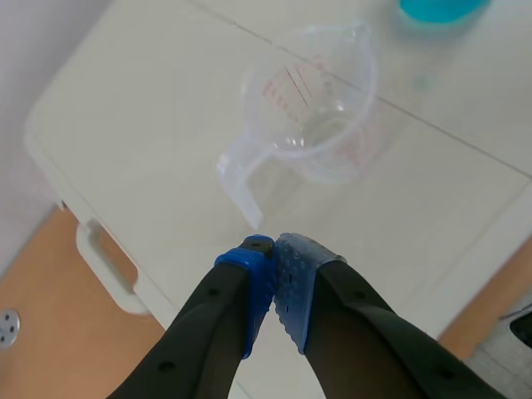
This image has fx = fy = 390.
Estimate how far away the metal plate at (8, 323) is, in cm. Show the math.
True size ≈ 7.5 cm
Opposite edges: (4, 348), (10, 309)
Size in pixels = √((10 − 4)² + (348 − 309)²) = 39 px
Distance from the camera = focal length × true size / size in pixels = 390 × 7.5 / 39 = 75.0 cm
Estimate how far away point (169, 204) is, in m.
0.385
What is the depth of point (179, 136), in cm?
40.3
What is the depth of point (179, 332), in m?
0.078
